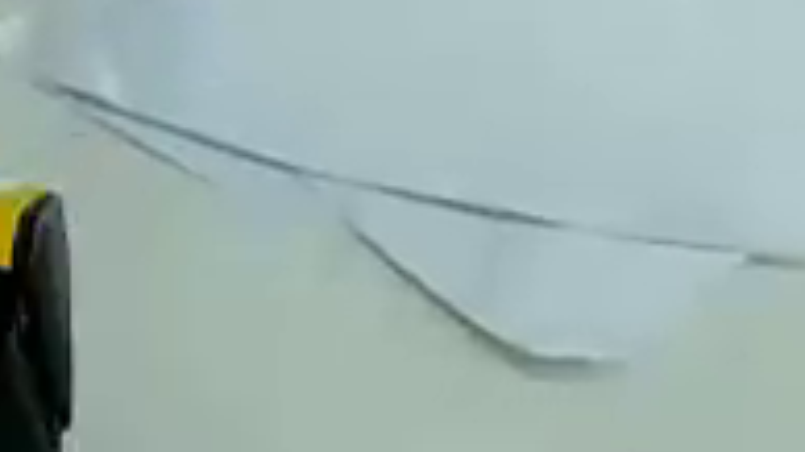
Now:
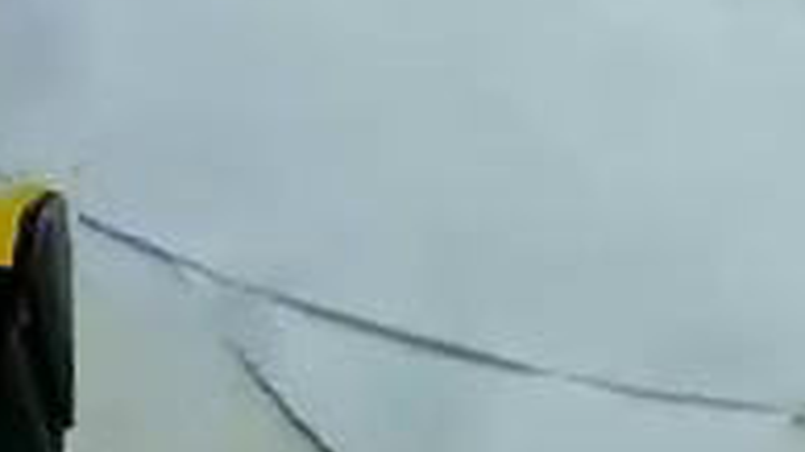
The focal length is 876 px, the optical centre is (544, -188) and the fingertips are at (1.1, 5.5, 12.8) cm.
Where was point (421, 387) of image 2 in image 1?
[478, 238]
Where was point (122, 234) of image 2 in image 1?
[262, 157]
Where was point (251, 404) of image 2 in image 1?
[352, 252]
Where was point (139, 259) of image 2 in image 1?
[274, 174]
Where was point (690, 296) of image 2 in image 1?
[675, 177]
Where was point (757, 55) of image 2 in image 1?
[742, 14]
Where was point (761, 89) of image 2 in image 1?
[743, 38]
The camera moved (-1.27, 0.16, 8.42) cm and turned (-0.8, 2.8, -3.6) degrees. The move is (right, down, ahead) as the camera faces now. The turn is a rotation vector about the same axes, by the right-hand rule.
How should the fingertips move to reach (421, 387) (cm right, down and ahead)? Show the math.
Same point in image 1: (478, 238)
Lens distortion: too large to triangulate
Depth by eye ≈ 15.1 cm
Right of the camera ≈ -2.6 cm
Down from the camera ≈ 11.9 cm
From the fingertips = (right, down, depth) - fingertips = (-2.6, 11.9, 15.1) - (1.1, 5.5, 12.8) = (-3.7, 6.4, 2.3) cm
Between the fingers? no
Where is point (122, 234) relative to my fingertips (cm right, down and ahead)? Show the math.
Same point in image 1: (262, 157)
Lens distortion: too large to triangulate
Depth by eye ≈ 18.0 cm
Right of the camera ≈ -10.4 cm
Down from the camera ≈ 10.5 cm
From the fingertips = (right, down, depth) - fingertips = (-10.4, 10.5, 18.0) - (1.1, 5.5, 12.8) = (-11.5, 5.0, 5.2) cm
Between the fingers? no
